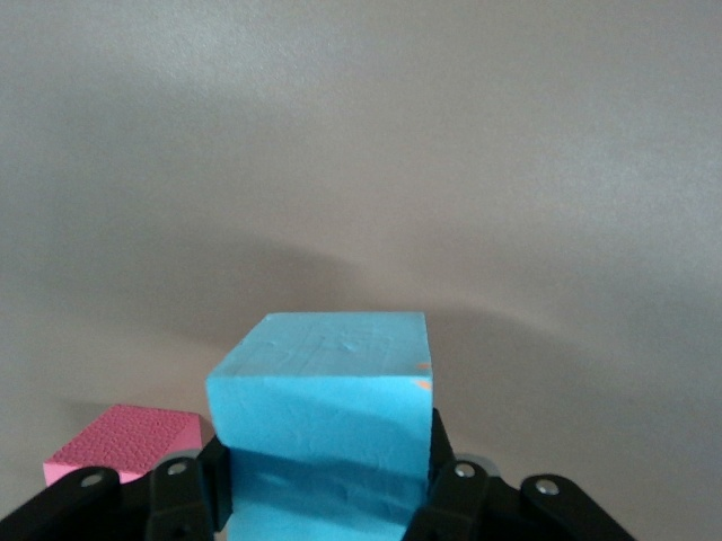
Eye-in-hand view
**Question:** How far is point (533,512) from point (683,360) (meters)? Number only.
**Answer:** 0.192

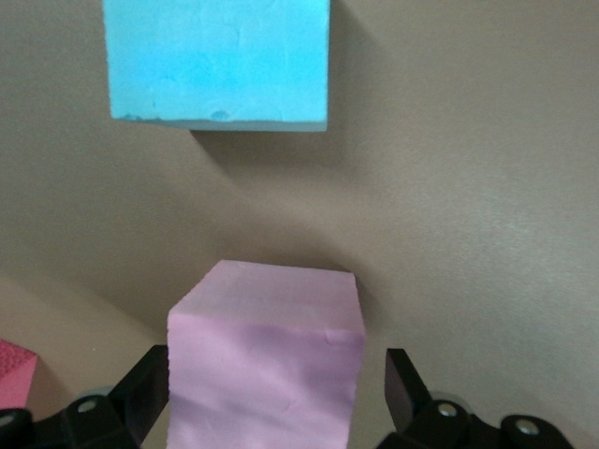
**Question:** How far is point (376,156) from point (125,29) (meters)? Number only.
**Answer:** 0.103

